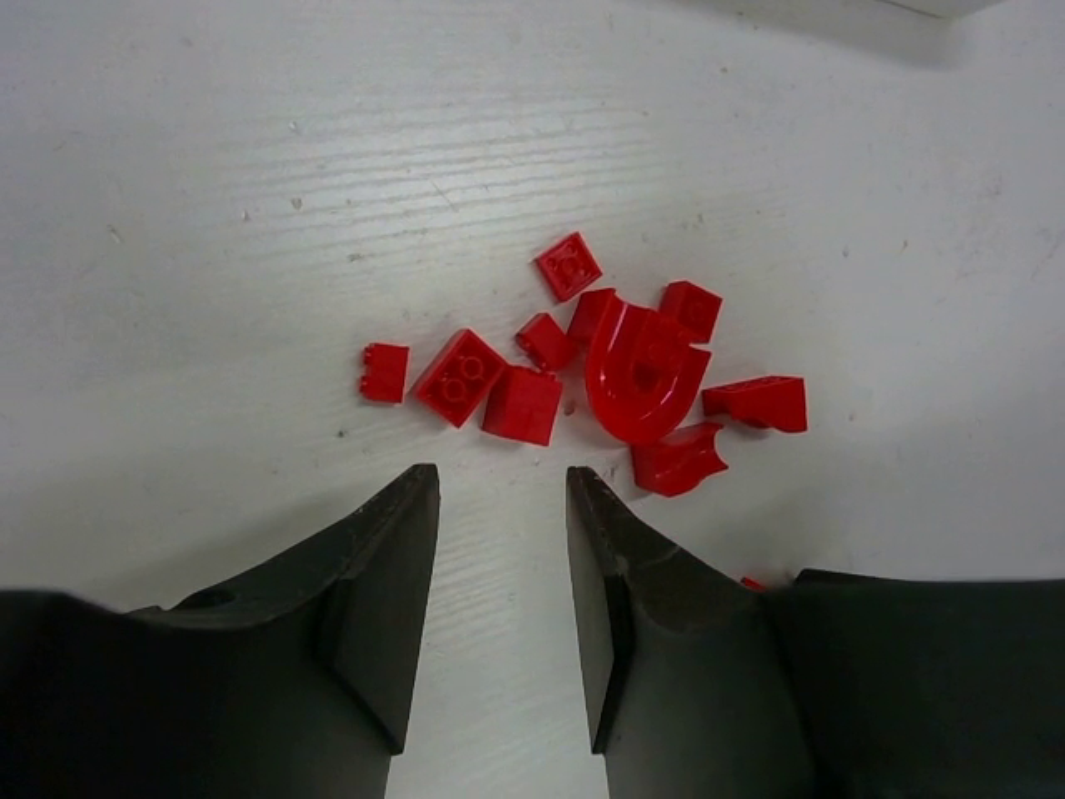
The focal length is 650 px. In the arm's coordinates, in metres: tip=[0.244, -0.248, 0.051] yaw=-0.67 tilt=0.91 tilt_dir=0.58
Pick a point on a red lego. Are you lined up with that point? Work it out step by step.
Red lego: at (460, 375)
Going straight down, the gripper lands at: (455, 457)
Offset right in the picture: about -0.001 m
Offset up in the picture: about 0.024 m
Picture right, in the arm's axes = (cos(yaw), sin(yaw)) = (cos(-0.67), sin(-0.67)) = (0.784, -0.621)
Picture up, in the arm's axes = (-sin(yaw), cos(yaw)) = (0.621, 0.784)
Move = offset right * picture right + offset up * picture up = -0.001 * (0.784, -0.621) + 0.024 * (0.621, 0.784) = (0.014, 0.019) m
New position = tip + move = (0.244, -0.248) + (0.014, 0.019) = (0.258, -0.229) m
Length of the move = sqrt(0.014^2 + 0.019^2) = 0.024 m
Lined up (within 0.02 m)? 0.024 >= 0.02, so no
